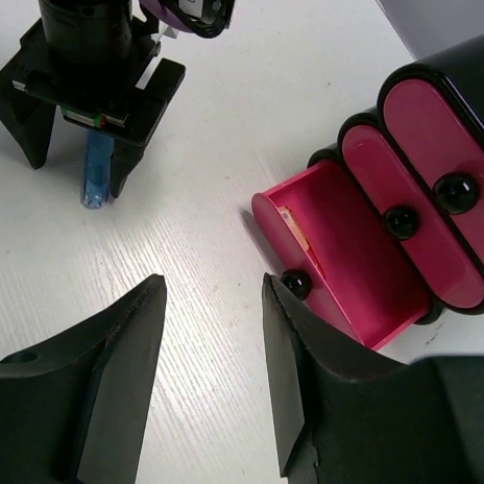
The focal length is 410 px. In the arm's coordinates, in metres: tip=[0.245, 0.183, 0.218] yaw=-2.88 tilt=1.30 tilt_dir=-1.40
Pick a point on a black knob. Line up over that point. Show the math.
Black knob: at (456, 189)
Going straight down, the gripper lands at: (140, 353)
Gap right in the image ≈ 0.185 m
Gap up in the image ≈ 0.100 m
Image right, in the arm's axes = (cos(yaw), sin(yaw)) = (cos(-2.88), sin(-2.88)) = (-0.966, -0.259)
Image up, in the arm's axes = (-sin(yaw), cos(yaw)) = (0.259, -0.966)
Move = gap right · image right + gap up · image up = 0.185 · (-0.966, -0.259) + 0.100 · (0.259, -0.966) = (-0.153, -0.145) m
Target = tip + move = (0.245, 0.183) + (-0.153, -0.145) = (0.092, 0.038) m
Length of the move = √((-0.153)² + (-0.145)²) = 0.211 m
Lined up already (within 0.02 m)? 0.211 ≥ 0.02, so no
